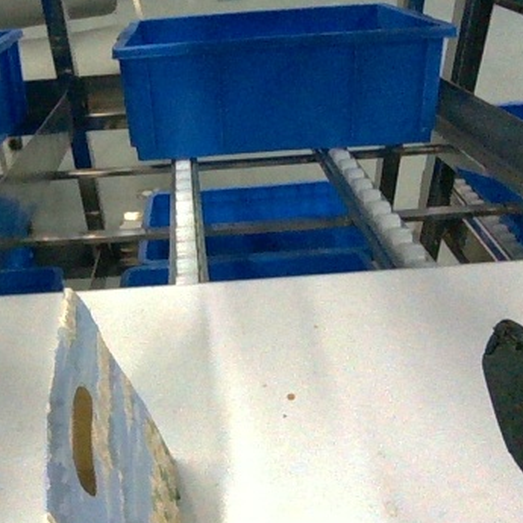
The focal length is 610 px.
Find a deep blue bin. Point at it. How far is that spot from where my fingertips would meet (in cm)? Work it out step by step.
Where the fingertips would meet: pixel (233, 324), depth ≈ 10.1 cm
Deep blue bin: pixel (335, 75), depth ≈ 83.9 cm
Ahead = object depth - fingertip depth = 83.9 - 10.1 = 73.8 cm
Right of the fingertips ≈ 20.8 cm
Down from the fingertips ≈ -17.9 cm
Straight-line distance = √(ahead² + right² + down²) = √(73.8² + 20.8² + (-17.9)²) = 78.7 cm
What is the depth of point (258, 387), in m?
0.401
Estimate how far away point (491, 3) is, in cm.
101.2
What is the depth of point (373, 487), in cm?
34.0
